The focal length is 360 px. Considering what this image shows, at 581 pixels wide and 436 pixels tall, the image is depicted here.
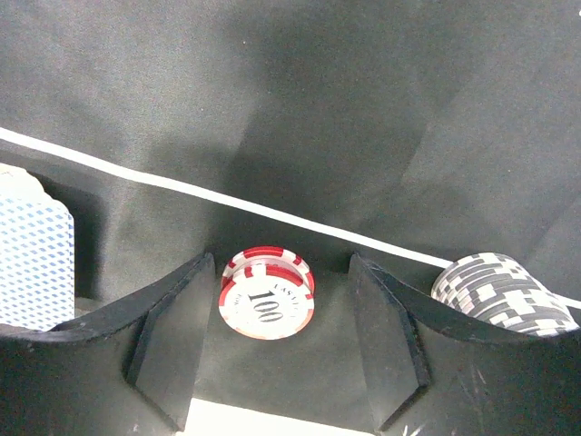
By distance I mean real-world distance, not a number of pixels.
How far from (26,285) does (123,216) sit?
0.144ft

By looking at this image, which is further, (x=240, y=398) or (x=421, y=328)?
(x=240, y=398)

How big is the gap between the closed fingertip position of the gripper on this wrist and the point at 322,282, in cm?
2.1

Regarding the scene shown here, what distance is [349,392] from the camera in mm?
197

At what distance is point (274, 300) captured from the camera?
0.145m

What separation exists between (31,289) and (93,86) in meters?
0.081

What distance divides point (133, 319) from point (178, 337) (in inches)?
1.09

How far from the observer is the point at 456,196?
5.26 inches

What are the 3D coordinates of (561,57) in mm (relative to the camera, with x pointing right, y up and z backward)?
(84, 49, -109)

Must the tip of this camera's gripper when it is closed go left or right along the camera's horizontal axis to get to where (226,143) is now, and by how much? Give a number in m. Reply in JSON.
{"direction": "left", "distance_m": 0.019}

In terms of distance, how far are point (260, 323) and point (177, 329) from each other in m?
0.056

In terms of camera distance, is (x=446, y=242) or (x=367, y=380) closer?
(x=367, y=380)

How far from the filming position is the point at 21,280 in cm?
13.3

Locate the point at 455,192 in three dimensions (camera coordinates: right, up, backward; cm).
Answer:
(6.2, 0.9, -13.3)

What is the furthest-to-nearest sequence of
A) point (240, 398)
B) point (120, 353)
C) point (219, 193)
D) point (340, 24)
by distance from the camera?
point (240, 398) > point (219, 193) > point (340, 24) > point (120, 353)

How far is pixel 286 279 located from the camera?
0.461ft

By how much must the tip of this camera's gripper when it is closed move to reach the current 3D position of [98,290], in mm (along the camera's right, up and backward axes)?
(-83, -14, -10)

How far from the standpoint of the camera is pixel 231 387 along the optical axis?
0.641 ft

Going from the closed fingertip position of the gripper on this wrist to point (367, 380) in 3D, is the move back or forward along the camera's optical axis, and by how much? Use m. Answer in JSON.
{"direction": "back", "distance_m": 0.029}

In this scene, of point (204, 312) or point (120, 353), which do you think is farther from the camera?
point (204, 312)

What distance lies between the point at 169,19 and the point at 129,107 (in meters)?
0.031

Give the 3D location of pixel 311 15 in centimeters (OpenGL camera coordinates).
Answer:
(0.7, 5.9, -10.4)

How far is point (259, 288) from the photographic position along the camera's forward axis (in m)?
0.141

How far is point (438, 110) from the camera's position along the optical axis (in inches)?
4.62

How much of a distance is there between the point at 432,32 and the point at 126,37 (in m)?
0.092

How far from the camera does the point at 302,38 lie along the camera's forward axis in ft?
0.351

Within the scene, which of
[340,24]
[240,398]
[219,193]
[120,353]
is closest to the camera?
[120,353]
